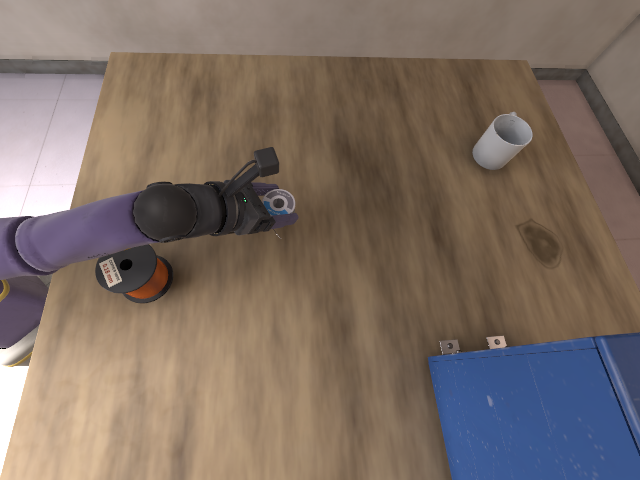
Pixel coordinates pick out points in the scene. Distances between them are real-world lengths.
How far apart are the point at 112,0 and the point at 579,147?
2.890 meters

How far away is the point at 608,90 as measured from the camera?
6.890ft

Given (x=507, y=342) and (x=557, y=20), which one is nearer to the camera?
(x=507, y=342)

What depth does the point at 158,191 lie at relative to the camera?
0.326 meters

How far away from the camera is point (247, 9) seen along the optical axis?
5.573 ft

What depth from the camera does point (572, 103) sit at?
7.281 ft

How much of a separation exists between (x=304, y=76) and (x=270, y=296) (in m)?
0.507

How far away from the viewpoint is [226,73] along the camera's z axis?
2.266 feet

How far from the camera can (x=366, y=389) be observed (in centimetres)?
46.2

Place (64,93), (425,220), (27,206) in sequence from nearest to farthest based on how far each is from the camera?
(425,220), (27,206), (64,93)

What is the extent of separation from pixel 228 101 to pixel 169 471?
2.122 ft

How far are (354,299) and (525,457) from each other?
28.2 cm

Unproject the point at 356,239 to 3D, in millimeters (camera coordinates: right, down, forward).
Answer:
(65, -1, 557)

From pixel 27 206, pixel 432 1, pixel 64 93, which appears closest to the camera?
pixel 27 206

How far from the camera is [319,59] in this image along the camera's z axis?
73.3 centimetres

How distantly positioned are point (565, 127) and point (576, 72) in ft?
1.652

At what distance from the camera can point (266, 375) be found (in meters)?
0.458

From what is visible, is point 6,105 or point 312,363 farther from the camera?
point 6,105

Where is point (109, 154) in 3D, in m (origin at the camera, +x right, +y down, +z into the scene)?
(-0.395, -0.161, 0.585)

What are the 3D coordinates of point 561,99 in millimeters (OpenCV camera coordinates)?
(1727, -1005, 2226)

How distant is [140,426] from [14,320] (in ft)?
1.603

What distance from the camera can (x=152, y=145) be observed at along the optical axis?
0.600m

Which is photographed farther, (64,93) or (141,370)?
(64,93)
